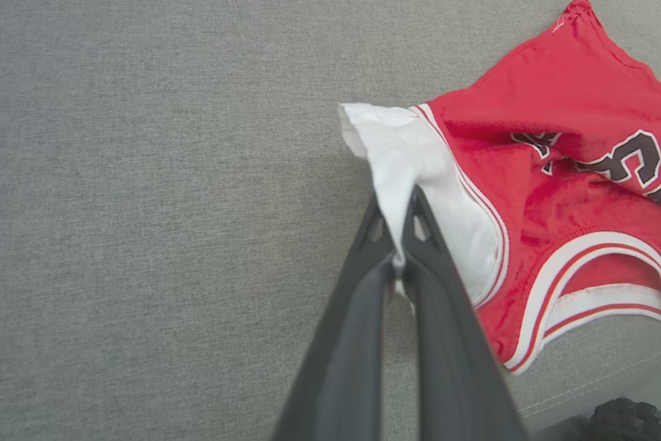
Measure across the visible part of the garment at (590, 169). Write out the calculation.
Actual size: about 25.1 cm
Opposite edges: (531, 39), (658, 318)
Apparent size = sqrt((658 - 531)^2 + (318 - 39)^2) = 307 px
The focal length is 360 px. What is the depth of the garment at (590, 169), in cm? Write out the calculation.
Depth = focal length * actual size / apparent size = 360 * 25.1 / 307 = 29.4 cm
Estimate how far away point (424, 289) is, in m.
0.072
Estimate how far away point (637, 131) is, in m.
0.276
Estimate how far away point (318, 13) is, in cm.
28.9
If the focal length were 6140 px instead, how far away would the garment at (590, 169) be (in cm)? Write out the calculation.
Depth = focal length * actual size / apparent size = 6140 * 25.1 / 307 = 502.0 cm
